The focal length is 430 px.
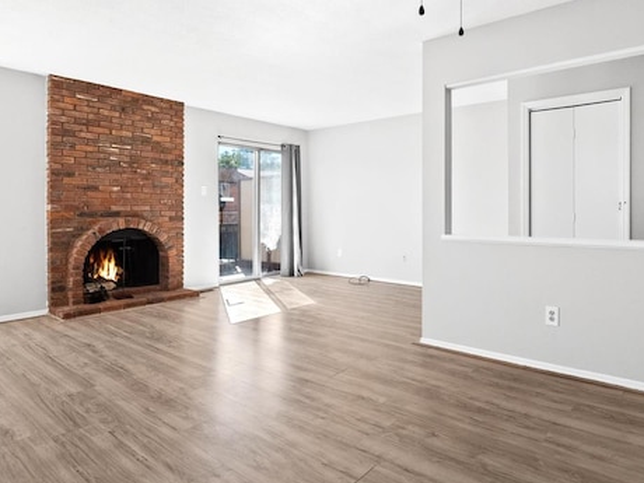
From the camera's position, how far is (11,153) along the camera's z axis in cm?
475

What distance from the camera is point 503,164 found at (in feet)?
18.1

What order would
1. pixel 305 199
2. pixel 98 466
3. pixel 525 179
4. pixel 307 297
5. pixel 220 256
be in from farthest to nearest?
1. pixel 305 199
2. pixel 220 256
3. pixel 307 297
4. pixel 525 179
5. pixel 98 466

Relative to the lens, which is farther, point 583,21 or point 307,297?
point 307,297

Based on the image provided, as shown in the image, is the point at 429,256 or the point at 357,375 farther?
the point at 429,256

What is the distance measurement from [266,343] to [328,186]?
436 centimetres

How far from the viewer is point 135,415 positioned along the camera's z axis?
2539mm

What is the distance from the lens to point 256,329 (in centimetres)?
420

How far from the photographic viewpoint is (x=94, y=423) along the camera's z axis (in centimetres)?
247

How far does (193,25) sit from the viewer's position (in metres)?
3.41

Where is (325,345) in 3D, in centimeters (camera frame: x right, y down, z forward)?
(4, 86, 364)

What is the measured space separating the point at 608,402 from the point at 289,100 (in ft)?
15.7

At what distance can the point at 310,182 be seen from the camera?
7.95 meters

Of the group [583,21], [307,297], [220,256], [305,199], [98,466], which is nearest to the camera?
[98,466]

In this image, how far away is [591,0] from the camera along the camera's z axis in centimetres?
260

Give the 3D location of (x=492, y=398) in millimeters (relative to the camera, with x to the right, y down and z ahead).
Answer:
(1023, 937, 2503)

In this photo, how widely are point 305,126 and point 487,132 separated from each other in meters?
3.23

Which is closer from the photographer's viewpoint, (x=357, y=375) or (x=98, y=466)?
(x=98, y=466)

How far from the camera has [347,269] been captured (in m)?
7.42

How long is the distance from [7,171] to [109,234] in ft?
4.03

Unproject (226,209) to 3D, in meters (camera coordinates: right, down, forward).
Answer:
(-1.46, -0.51, 6.81)

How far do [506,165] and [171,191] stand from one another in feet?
14.8

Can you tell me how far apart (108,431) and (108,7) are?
2.81 meters
